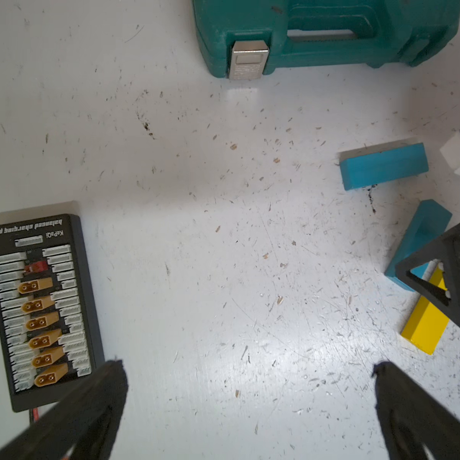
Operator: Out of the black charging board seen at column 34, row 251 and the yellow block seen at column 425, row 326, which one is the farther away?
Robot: yellow block
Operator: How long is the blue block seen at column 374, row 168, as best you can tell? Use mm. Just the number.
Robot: 93
